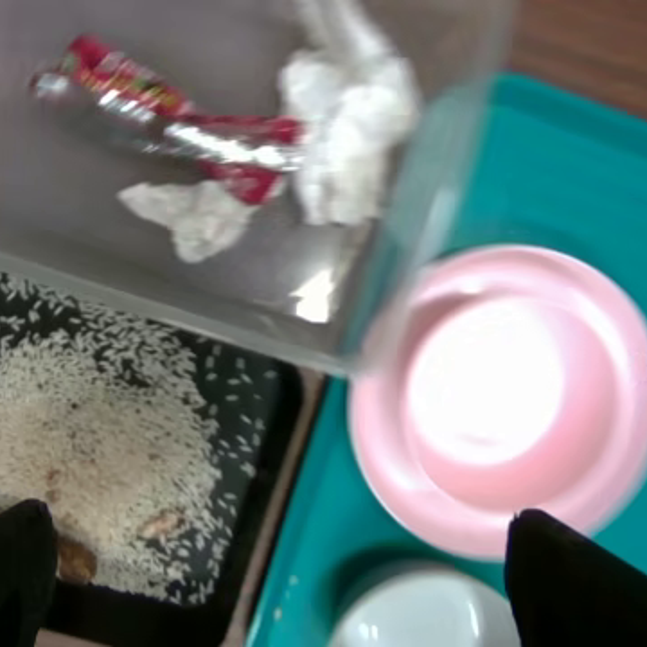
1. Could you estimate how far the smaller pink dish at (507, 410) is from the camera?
~0.330 m
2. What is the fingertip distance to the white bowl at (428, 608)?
~0.320 m
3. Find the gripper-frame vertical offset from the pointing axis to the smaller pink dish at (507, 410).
down by 0.116 m
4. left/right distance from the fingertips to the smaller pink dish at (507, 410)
right by 0.127 m
